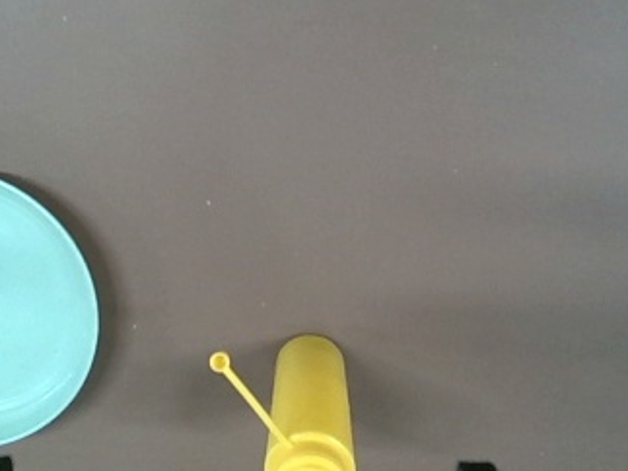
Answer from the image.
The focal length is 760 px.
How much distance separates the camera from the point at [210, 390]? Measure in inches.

21.0 inches

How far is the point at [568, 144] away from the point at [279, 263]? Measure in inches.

8.1 inches

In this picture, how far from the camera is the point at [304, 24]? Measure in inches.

18.5 inches

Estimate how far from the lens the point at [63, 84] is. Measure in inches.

18.9 inches

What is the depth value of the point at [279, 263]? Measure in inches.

20.1 inches

